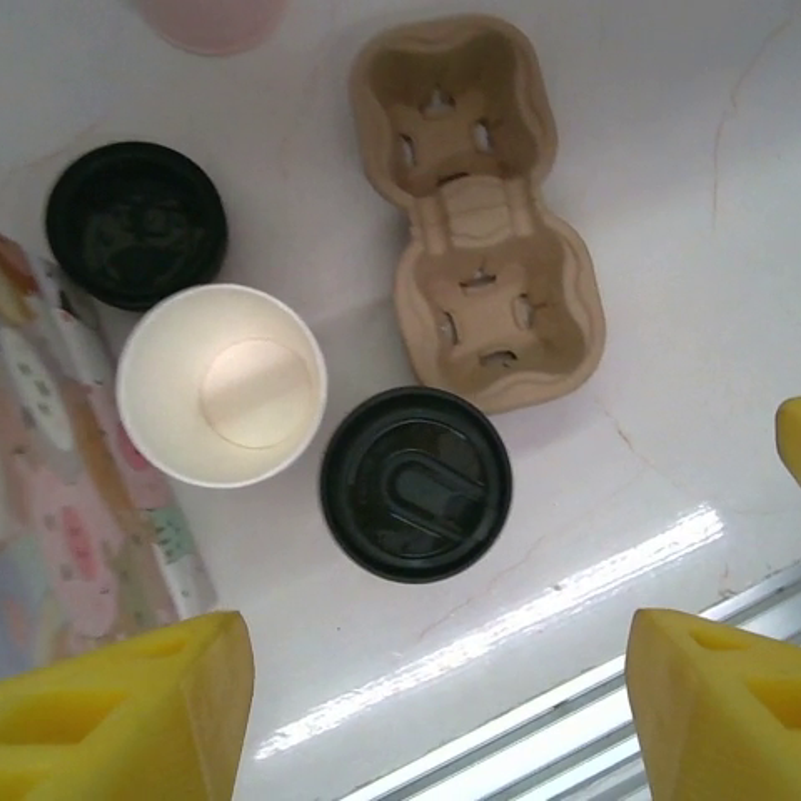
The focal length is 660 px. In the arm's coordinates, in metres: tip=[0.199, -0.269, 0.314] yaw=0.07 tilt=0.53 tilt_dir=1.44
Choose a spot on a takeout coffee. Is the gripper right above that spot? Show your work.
Takeout coffee: pixel (414, 481)
Spot straight below the gripper: (388, 510)
Error right in the picture ~ 0.012 m
Error up in the picture ~ 0.012 m
Picture right, in the arm's axes = (cos(yaw), sin(yaw)) = (cos(0.07), sin(0.07)) = (0.998, 0.070)
Picture up, in the arm's axes = (-sin(yaw), cos(yaw)) = (-0.070, 0.998)
Move = error right * picture right + error up * picture up = 0.012 * (0.998, 0.070) + 0.012 * (-0.070, 0.998) = (0.011, 0.013) m
New position = tip + move = (0.199, -0.269) + (0.011, 0.013) = (0.210, -0.256) m
Distance to move = sqrt(0.011**2 + 0.013**2) = 0.017 m
Lined up (within 0.02 m)? 0.017 < 0.02, so yes
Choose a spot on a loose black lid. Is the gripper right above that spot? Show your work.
Loose black lid: pixel (137, 226)
Spot straight below the gripper: (388, 510)
Error right in the picture ~ -0.133 m
Error up in the picture ~ 0.150 m
Picture right, in the arm's axes = (cos(yaw), sin(yaw)) = (cos(0.07), sin(0.07)) = (0.998, 0.070)
Picture up, in the arm's axes = (-sin(yaw), cos(yaw)) = (-0.070, 0.998)
Move = error right * picture right + error up * picture up = -0.133 * (0.998, 0.070) + 0.150 * (-0.070, 0.998) = (-0.143, 0.140) m
New position = tip + move = (0.199, -0.269) + (-0.143, 0.140) = (0.056, -0.129) m
Distance to move = sqrt((-0.143)**2 + 0.140**2) = 0.200 m
Lined up (within 0.02 m)? 0.200 >= 0.02, so no
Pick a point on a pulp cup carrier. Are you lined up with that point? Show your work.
Pulp cup carrier: pixel (478, 219)
Spot straight below the gripper: (388, 510)
Error right in the picture ~ 0.050 m
Error up in the picture ~ 0.146 m
Picture right, in the arm's axes = (cos(yaw), sin(yaw)) = (cos(0.07), sin(0.07)) = (0.998, 0.070)
Picture up, in the arm's axes = (-sin(yaw), cos(yaw)) = (-0.070, 0.998)
Move = error right * picture right + error up * picture up = 0.050 * (0.998, 0.070) + 0.146 * (-0.070, 0.998) = (0.040, 0.149) m
New position = tip + move = (0.199, -0.269) + (0.040, 0.149) = (0.239, -0.120) m
Distance to move = sqrt(0.040**2 + 0.149**2) = 0.154 m
Lined up (within 0.02 m)? 0.154 >= 0.02, so no
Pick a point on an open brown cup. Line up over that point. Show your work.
Open brown cup: pixel (222, 384)
Spot straight below the gripper: (388, 510)
Error right in the picture ~ -0.088 m
Error up in the picture ~ 0.063 m
Picture right, in the arm's axes = (cos(yaw), sin(yaw)) = (cos(0.07), sin(0.07)) = (0.998, 0.070)
Picture up, in the arm's axes = (-sin(yaw), cos(yaw)) = (-0.070, 0.998)
Move = error right * picture right + error up * picture up = -0.088 * (0.998, 0.070) + 0.063 * (-0.070, 0.998) = (-0.092, 0.057) m
New position = tip + move = (0.199, -0.269) + (-0.092, 0.057) = (0.107, -0.212) m
Distance to move = sqrt((-0.092)**2 + 0.057**2) = 0.108 m
Lined up before the move (within 0.02 m)? 0.108 >= 0.02, so no
